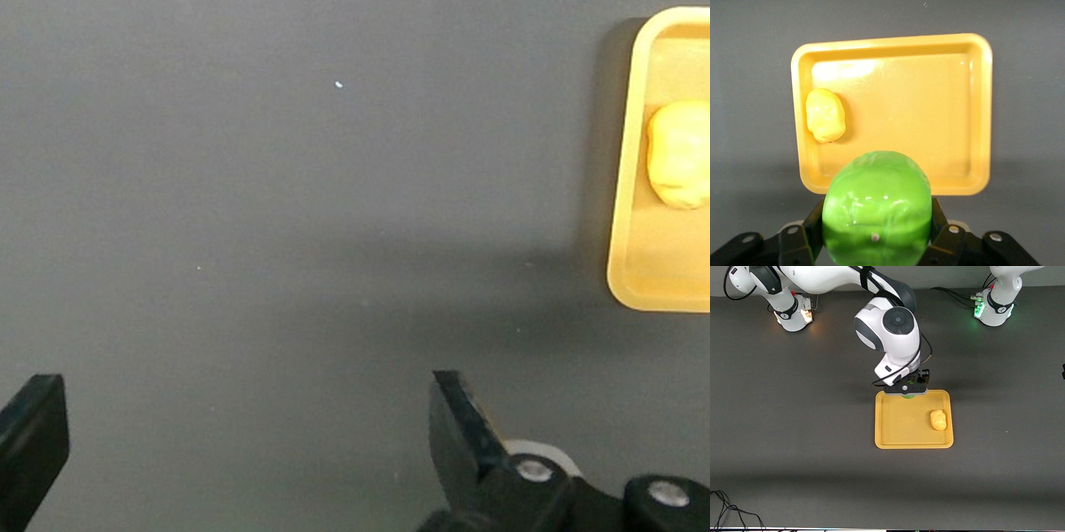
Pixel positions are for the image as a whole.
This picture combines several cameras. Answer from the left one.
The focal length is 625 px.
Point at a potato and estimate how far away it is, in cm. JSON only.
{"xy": [690, 155], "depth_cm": 50.1}
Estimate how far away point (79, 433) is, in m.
0.612
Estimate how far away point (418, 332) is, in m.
0.582
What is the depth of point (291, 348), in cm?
58.9
